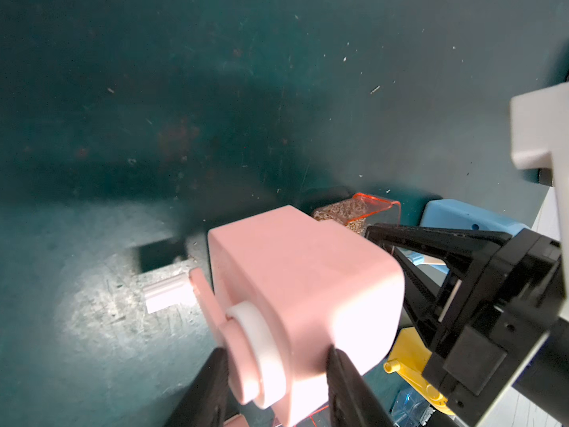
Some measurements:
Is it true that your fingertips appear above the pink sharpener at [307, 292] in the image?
No
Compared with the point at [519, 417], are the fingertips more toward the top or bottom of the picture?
Top
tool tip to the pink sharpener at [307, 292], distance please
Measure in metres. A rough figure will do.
Approximately 0.03 m
